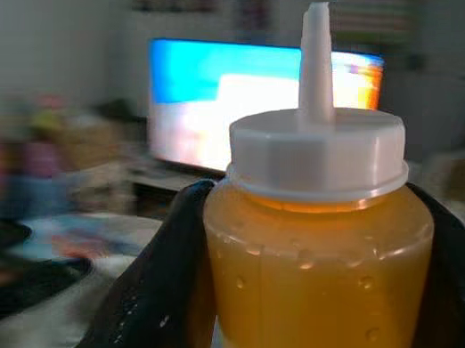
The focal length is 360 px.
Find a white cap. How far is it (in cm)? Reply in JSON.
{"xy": [316, 151], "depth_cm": 5.8}
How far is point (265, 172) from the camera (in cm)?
6.1
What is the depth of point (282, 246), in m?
0.059
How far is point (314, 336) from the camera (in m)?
0.063
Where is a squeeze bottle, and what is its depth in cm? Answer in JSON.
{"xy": [338, 316], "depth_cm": 6.1}
